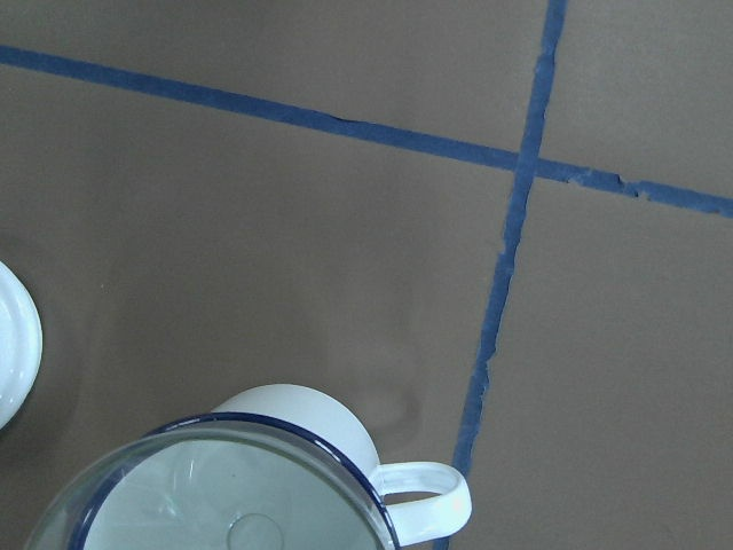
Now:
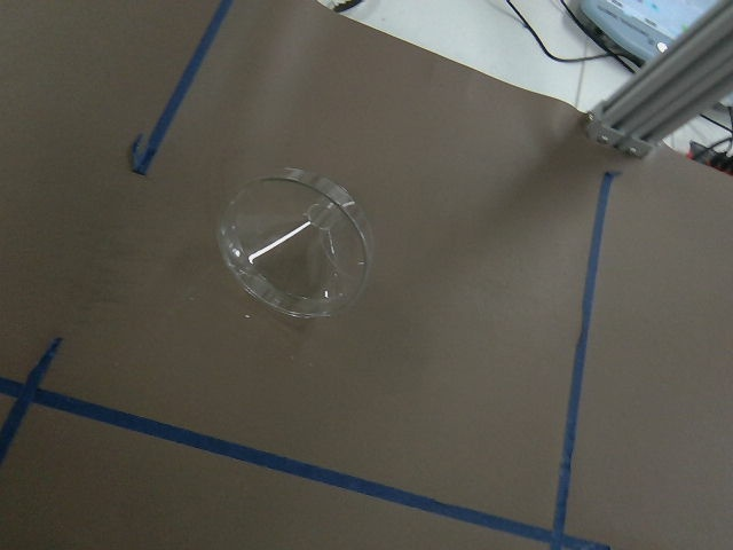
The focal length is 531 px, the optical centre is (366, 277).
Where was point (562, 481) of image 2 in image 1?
[534, 70]
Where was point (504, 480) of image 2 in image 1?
[434, 73]
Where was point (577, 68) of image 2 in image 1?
out of view
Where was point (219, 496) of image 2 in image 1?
[26, 115]
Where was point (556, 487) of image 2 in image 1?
[521, 79]
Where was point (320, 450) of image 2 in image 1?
[152, 49]
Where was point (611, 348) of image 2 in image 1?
out of view
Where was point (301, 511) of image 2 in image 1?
[133, 128]
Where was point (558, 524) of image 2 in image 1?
[524, 132]
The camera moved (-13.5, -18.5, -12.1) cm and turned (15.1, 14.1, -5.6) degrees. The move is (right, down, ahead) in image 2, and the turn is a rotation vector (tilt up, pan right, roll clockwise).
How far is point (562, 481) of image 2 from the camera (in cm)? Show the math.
Match in image 1: (534, 70)
Lens distortion: small
With the camera's turn undone = (534, 70) rotated by (-15.1, -14.1, 5.6) degrees = (403, 235)
Parallax in y = 235 - 481 = -246 px
Pixels from centre = 235 - 277 = -42 px
Depth = (focal length * move down - pixels from centre * move ahead) / parallax = (531 * (-18.5) - (-42) * (-12.1)) / (-246) = (-9823.5 - 508.2) / (-246) = -10331.7 / (-246) = 42.0 cm
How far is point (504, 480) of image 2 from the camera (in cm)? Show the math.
Match in image 1: (434, 73)
Lens distortion: small
With the camera's turn undone = (434, 73) rotated by (-15.1, -14.1, 5.6) degrees = (314, 224)
Parallax in y = 224 - 480 = -256 px
Pixels from centre = 224 - 277 = -53 px
Depth = (focal length * move down - pixels from centre * move ahead) / parallax = (531 * (-18.5) - (-53) * (-12.1)) / (-256) = (-9823.5 - 641.3) / (-256) = -10464.8 / (-256) = 40.9 cm
